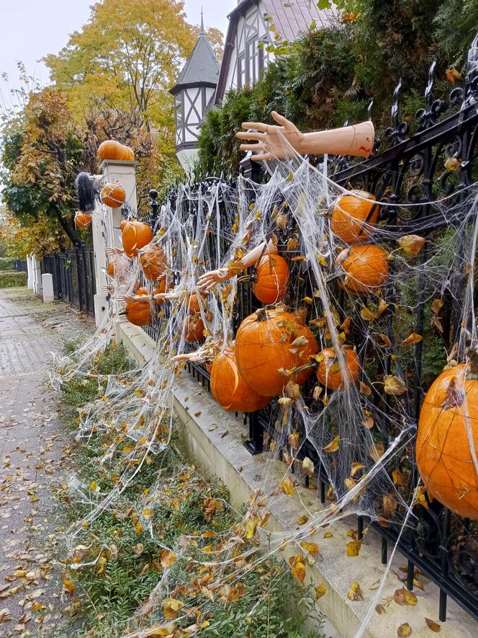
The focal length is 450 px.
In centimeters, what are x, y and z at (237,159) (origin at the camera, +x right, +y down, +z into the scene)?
(-3, -231, 648)

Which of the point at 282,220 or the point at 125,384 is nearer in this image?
the point at 282,220

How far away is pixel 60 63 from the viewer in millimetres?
23266

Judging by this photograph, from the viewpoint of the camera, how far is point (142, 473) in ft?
12.2

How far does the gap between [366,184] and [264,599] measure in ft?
6.41

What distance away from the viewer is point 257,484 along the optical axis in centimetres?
262

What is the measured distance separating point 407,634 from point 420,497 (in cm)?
45

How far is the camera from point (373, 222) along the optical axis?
1937 mm

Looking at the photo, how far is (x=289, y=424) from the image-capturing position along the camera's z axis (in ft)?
8.12

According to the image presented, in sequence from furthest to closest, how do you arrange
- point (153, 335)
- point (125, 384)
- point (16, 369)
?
point (16, 369)
point (153, 335)
point (125, 384)

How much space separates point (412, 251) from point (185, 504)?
224 centimetres

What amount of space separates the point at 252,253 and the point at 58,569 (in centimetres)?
247

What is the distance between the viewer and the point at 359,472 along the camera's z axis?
7.14ft

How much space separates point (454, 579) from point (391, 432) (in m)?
0.79

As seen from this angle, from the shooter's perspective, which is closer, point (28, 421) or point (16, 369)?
point (28, 421)

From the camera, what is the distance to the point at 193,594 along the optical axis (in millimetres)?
2170

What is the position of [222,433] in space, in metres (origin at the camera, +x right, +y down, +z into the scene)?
(-0.13, 0.87, 3.38)

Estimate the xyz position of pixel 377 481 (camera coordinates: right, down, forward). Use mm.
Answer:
(632, 739, 2033)

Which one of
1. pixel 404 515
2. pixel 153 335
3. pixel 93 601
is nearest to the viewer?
pixel 404 515

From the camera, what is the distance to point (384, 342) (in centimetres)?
206

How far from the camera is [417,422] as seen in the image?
6.09 ft

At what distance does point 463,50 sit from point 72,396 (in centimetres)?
542
